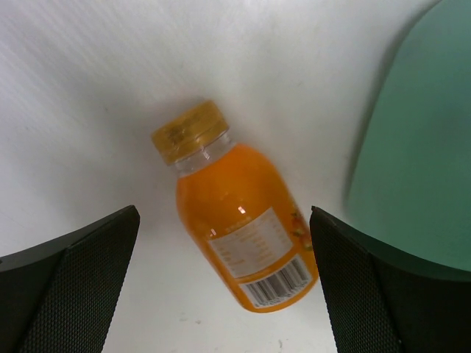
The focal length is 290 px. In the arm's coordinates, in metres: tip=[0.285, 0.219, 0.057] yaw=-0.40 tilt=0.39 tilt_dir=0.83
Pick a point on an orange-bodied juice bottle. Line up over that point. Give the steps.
Orange-bodied juice bottle: at (239, 235)
Going straight down, the gripper lands at: (223, 212)
Offset right in the picture ≈ 0.007 m
Offset up in the picture ≈ -0.003 m
Picture right, in the arm's axes = (cos(yaw), sin(yaw)) = (cos(-0.40), sin(-0.40)) = (0.921, -0.389)
Picture up, in the arm's axes = (-sin(yaw), cos(yaw)) = (0.389, 0.921)
Move = offset right × picture right + offset up × picture up = 0.007 × (0.921, -0.389) + (-0.003) × (0.389, 0.921) = (0.005, -0.005) m
Goal = tip + move = (0.285, 0.219) + (0.005, -0.005) = (0.290, 0.214) m
Distance to move = √(0.005² + (-0.005)²) = 0.007 m
Already lined up (within 0.02 m)? 0.007 < 0.02, so yes
